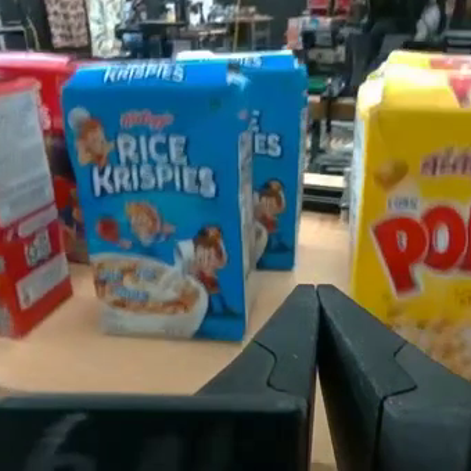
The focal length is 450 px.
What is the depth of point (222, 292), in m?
0.204
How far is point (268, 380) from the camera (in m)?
0.061
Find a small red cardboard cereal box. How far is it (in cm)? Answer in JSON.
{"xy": [49, 67], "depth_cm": 23.4}
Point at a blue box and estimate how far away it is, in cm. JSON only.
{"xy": [157, 114], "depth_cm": 17.8}
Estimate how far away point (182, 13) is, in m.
4.779
